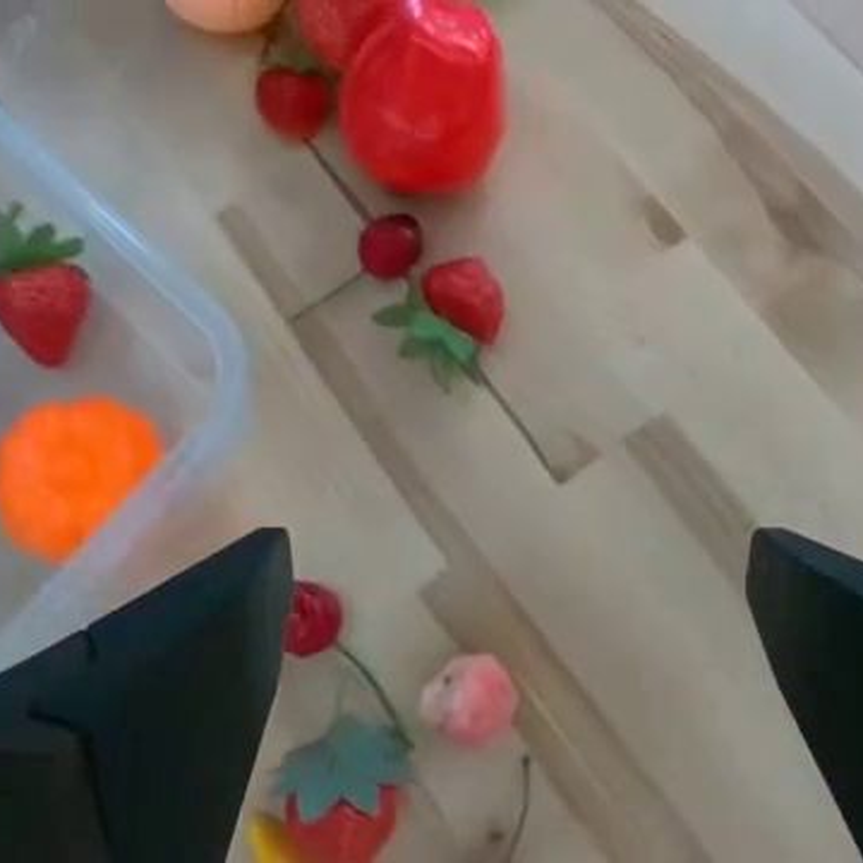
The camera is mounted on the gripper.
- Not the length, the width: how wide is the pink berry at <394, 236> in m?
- 0.022 m
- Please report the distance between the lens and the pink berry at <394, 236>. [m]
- 0.261 m
